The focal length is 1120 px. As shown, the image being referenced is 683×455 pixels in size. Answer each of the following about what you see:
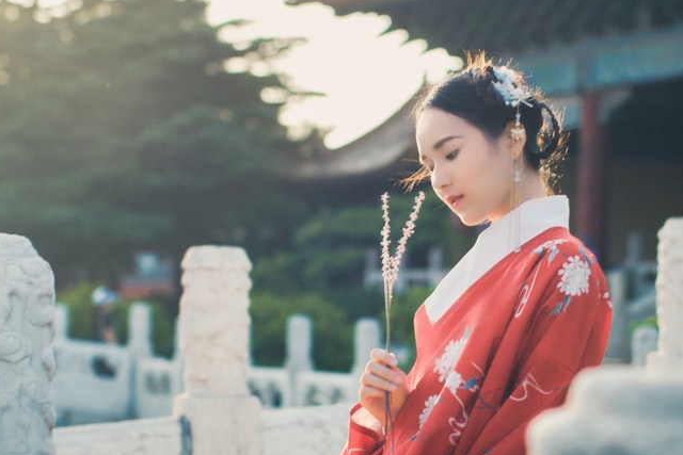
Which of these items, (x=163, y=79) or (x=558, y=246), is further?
(x=163, y=79)

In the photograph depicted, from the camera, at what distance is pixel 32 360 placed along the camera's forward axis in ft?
6.71

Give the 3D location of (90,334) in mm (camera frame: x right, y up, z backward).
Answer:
(-2943, -1251, -13094)

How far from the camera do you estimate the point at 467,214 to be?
95.2 inches

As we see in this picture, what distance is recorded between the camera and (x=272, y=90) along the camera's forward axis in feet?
54.7

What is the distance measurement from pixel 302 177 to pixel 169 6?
3.15m

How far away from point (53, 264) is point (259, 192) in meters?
3.19

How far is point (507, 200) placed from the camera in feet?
7.89

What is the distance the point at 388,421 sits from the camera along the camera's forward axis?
2.27 metres

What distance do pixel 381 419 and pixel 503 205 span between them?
53cm

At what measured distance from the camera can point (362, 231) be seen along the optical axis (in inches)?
553

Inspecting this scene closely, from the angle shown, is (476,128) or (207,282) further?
(207,282)

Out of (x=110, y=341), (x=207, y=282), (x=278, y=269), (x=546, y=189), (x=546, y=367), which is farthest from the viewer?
(x=278, y=269)

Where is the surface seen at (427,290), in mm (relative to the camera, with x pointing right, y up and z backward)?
(784, -575, -10182)

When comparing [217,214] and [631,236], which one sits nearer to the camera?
[631,236]

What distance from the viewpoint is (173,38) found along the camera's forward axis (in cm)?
1603

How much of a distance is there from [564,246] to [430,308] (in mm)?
351

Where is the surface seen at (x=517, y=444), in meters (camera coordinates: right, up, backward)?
(0.34, -0.42, -2.12)

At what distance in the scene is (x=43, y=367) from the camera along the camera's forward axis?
2.06m

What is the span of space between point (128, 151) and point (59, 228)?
4.69ft

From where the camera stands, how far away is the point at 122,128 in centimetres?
1594

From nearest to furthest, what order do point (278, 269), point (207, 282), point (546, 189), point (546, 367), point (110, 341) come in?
point (546, 367) → point (546, 189) → point (207, 282) → point (110, 341) → point (278, 269)

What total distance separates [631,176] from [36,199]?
8.01 metres
